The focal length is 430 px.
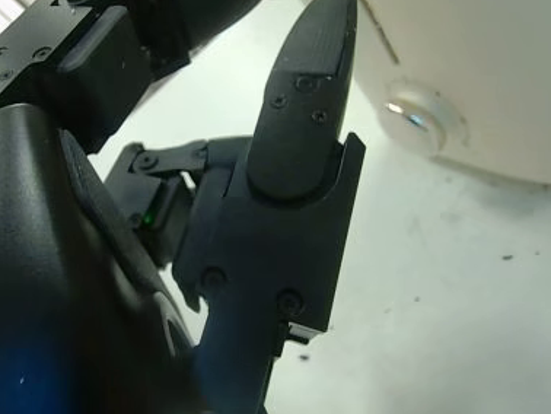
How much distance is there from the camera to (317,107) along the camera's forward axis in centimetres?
9.1

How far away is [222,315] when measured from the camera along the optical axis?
0.076 metres

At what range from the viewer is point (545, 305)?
18.0cm

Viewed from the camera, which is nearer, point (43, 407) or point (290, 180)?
point (43, 407)

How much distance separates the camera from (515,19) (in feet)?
0.466

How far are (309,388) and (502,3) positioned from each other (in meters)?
0.172

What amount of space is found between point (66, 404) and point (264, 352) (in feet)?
0.115

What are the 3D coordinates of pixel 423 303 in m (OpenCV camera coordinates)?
(0.065, 0.044, 0.209)

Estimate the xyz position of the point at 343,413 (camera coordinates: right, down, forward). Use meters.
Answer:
(0.030, 0.092, 0.199)

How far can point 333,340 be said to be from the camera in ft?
0.734

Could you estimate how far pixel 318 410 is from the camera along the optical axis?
0.206 meters

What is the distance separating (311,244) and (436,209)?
0.564ft

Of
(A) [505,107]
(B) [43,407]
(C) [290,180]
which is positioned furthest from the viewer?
(A) [505,107]

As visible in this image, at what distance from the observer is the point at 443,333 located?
0.641 feet

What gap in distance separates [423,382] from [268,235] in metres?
0.139

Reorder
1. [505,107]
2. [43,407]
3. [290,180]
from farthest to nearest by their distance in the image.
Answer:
[505,107]
[290,180]
[43,407]

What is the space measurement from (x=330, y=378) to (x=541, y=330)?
87mm

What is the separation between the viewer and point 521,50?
150 mm

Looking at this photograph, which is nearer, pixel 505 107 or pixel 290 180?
pixel 290 180

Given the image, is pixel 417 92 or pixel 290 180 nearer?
pixel 290 180

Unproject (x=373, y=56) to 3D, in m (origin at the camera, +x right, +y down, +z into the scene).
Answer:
(0.039, -0.061, 0.189)

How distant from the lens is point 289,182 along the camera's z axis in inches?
3.30

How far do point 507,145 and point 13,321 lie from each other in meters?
0.189
